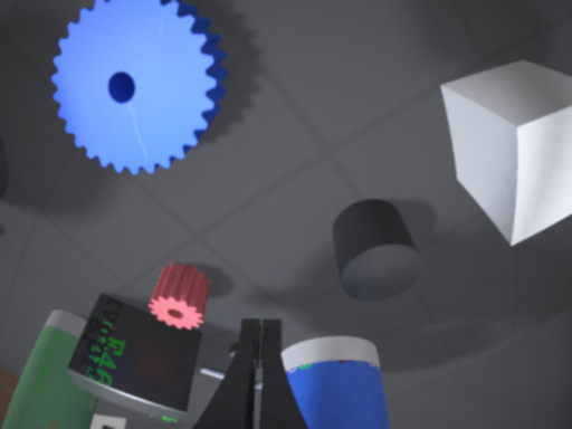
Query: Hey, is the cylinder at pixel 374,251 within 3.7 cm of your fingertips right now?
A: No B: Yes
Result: A
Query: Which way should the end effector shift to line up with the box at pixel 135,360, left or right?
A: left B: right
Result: A
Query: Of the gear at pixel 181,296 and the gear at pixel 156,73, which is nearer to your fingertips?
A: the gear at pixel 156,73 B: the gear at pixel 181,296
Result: B
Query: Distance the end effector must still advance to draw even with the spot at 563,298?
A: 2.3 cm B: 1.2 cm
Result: B
